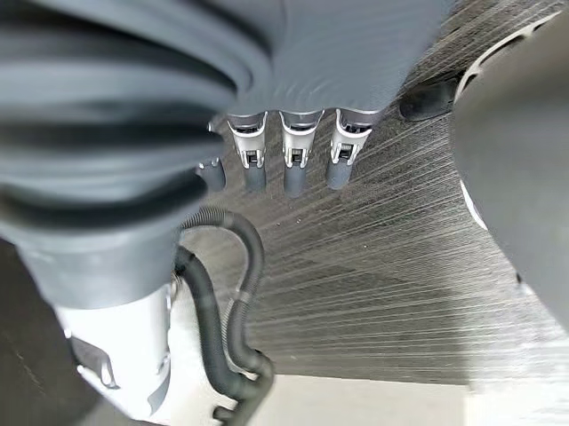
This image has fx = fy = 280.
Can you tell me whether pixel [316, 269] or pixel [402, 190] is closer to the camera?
pixel [402, 190]
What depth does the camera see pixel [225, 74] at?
0.054 m
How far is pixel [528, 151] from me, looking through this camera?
0.094 m
